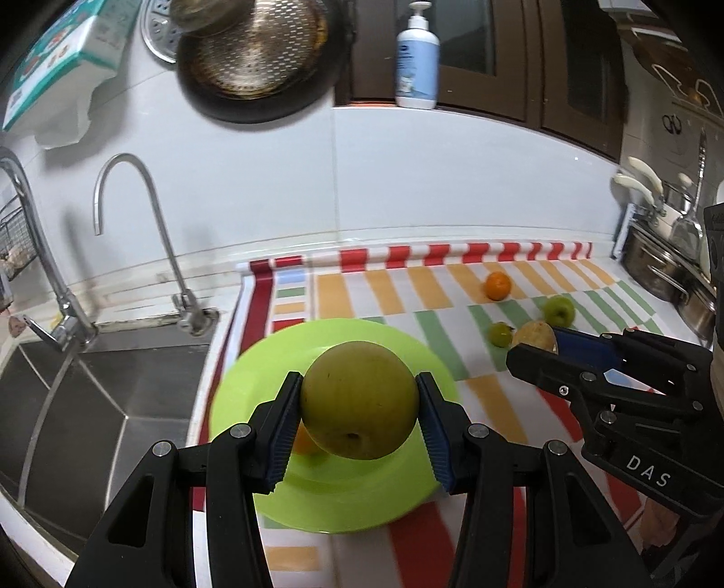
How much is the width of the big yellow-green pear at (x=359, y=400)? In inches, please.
About 1.8 in

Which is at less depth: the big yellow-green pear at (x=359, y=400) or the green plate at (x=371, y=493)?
The big yellow-green pear

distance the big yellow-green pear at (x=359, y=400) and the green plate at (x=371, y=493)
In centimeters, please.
About 12.7 cm

